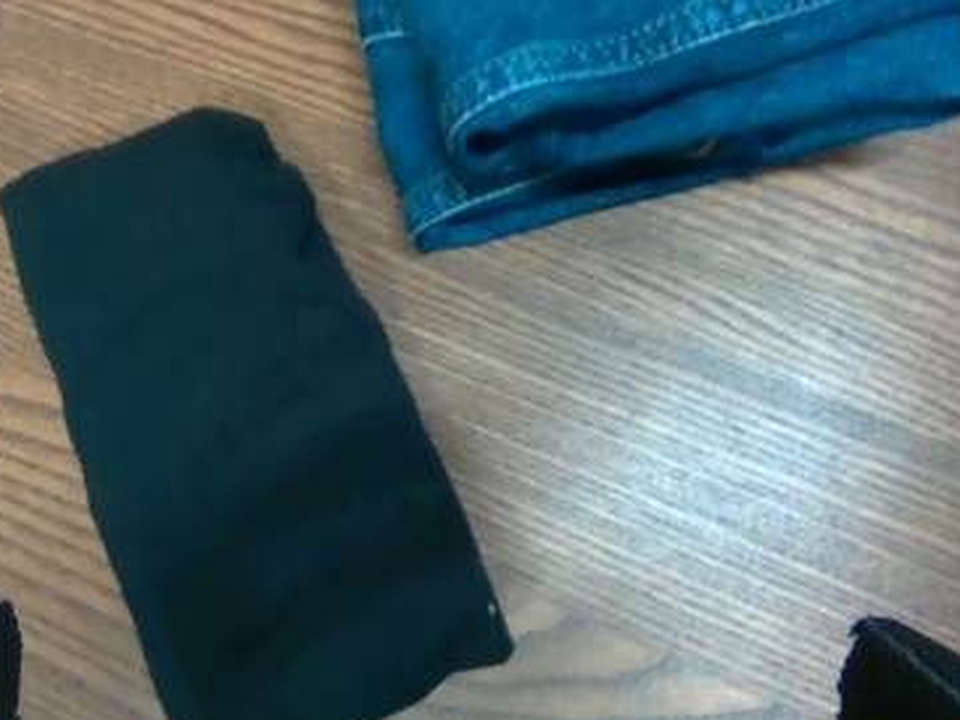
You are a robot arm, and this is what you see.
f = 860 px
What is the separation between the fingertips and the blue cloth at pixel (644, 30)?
17.4 cm.
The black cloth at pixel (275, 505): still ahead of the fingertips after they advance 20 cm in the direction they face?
No.
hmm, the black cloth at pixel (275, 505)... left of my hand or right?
Left.
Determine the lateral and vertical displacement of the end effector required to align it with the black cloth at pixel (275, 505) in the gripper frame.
Left: 4.2 cm; down: 7.3 cm.
